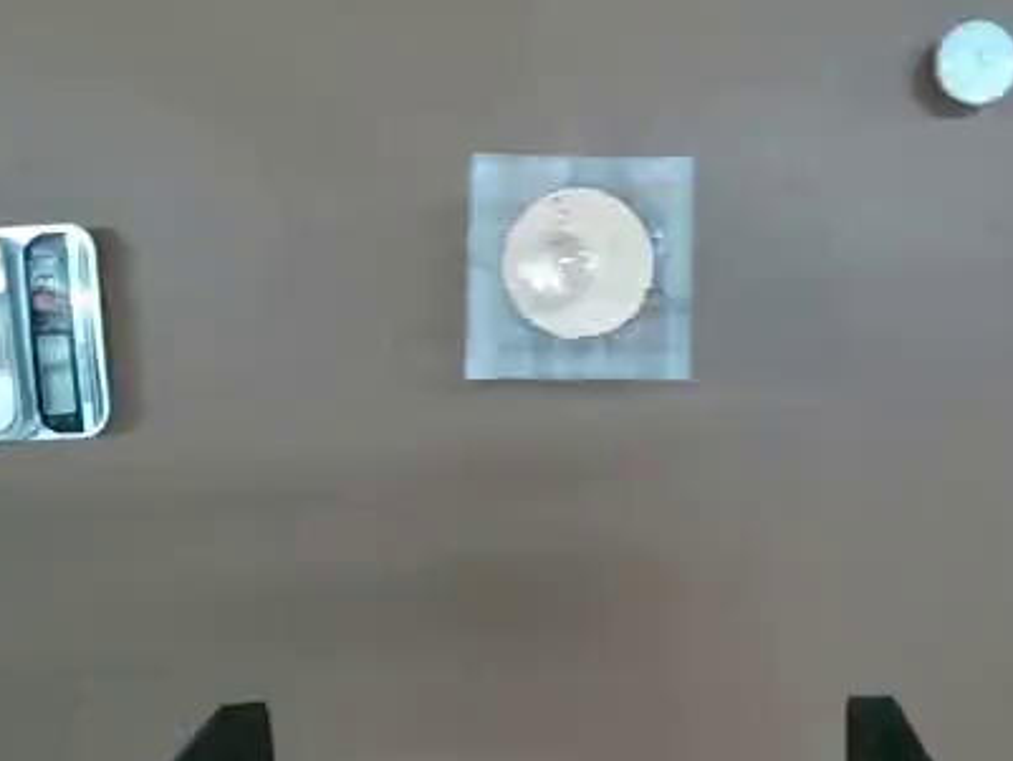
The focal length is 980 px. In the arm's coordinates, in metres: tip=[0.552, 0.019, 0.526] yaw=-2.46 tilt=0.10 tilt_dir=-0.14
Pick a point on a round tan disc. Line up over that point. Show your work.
Round tan disc: at (577, 256)
Spot straight below the gripper: (662, 407)
Gap right in the image ≈ -0.043 m
Gap up in the image ≈ 0.095 m
Image right, in the arm's axes = (cos(yaw), sin(yaw)) = (cos(-2.46), sin(-2.46)) = (-0.777, -0.630)
Image up, in the arm's axes = (-sin(yaw), cos(yaw)) = (0.630, -0.777)
Move = gap right × image right + gap up × image up = -0.043 × (-0.777, -0.630) + 0.095 × (0.630, -0.777) = (0.093, -0.047) m
Target = tip + move = (0.552, 0.019) + (0.093, -0.047) = (0.645, -0.028) m
Length of the move = √(0.093² + (-0.047)²) = 0.104 m
Lined up already (within 0.02 m)? 0.104 ≥ 0.02, so no
